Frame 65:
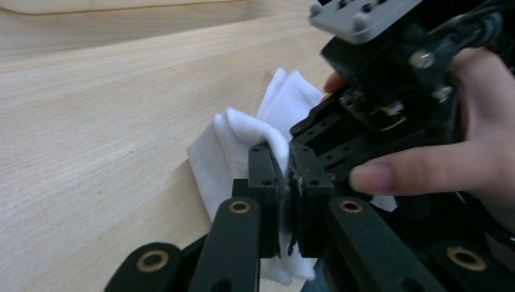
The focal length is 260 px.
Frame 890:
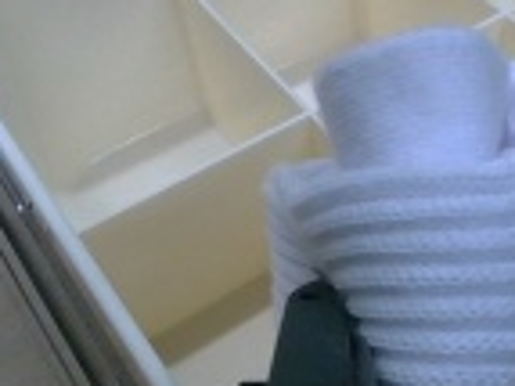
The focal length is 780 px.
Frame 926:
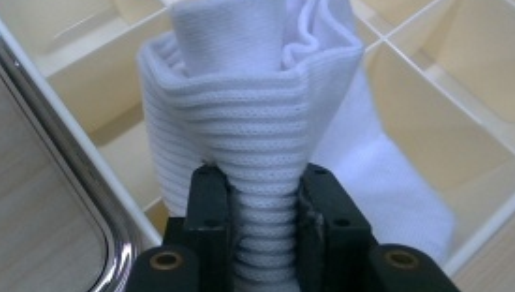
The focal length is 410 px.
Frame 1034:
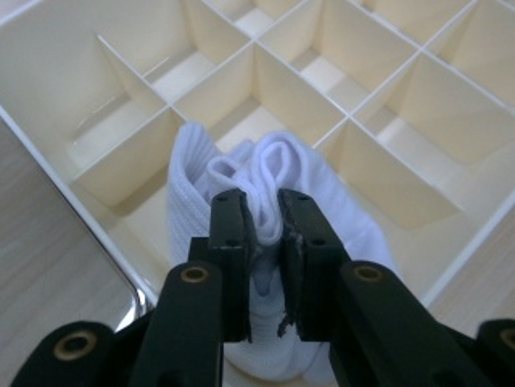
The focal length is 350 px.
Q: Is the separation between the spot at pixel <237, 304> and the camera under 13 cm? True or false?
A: True.
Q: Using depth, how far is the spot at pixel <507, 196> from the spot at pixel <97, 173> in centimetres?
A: ~16.5 cm.
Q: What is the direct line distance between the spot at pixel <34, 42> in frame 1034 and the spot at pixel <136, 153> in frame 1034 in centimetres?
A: ~6.9 cm.
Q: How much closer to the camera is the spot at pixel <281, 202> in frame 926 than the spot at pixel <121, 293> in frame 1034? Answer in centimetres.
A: 8.9 cm.
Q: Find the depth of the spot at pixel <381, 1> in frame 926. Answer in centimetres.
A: ~22.5 cm.
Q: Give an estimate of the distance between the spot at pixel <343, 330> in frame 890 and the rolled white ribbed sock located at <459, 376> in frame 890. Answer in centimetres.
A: ~1.4 cm.
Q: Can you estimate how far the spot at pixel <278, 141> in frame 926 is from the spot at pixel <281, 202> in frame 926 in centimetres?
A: ~1.4 cm.
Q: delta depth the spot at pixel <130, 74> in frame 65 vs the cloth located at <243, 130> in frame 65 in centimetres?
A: ~6.2 cm.
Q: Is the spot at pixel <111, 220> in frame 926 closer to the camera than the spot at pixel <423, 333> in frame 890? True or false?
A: False.
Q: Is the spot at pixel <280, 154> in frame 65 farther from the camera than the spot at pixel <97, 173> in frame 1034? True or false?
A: False.
